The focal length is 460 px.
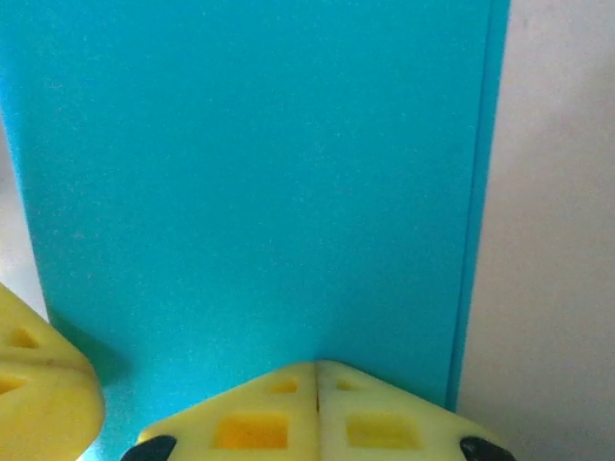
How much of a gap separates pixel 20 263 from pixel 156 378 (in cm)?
8.2

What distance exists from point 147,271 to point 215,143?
41 mm

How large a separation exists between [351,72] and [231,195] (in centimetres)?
3.4

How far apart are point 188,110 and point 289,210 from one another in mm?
28

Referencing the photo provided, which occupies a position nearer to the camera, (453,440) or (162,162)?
(453,440)

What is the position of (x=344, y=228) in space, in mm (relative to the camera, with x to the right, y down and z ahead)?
(6, 0, 79)

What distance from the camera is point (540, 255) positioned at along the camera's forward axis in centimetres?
6.3

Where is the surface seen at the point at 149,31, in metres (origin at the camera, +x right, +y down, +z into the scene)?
(-0.030, -0.038, 0.088)

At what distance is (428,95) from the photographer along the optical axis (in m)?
0.07

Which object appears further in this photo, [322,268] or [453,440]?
[322,268]

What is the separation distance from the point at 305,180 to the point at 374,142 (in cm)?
1.5

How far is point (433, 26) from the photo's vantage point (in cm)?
6.1

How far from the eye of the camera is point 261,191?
0.09m

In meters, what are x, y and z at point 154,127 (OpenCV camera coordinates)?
(-0.032, -0.021, 0.095)

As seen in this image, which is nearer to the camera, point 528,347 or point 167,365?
point 528,347

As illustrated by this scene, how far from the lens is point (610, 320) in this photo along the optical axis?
0.06 meters

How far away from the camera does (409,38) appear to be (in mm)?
63

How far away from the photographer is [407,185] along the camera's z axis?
71 mm

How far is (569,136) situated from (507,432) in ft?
0.16

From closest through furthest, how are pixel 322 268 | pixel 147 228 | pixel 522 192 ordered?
pixel 522 192 → pixel 322 268 → pixel 147 228

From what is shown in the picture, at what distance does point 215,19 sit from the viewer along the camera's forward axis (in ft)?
0.26

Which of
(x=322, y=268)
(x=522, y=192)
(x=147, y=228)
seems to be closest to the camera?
(x=522, y=192)

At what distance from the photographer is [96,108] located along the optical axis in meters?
0.10
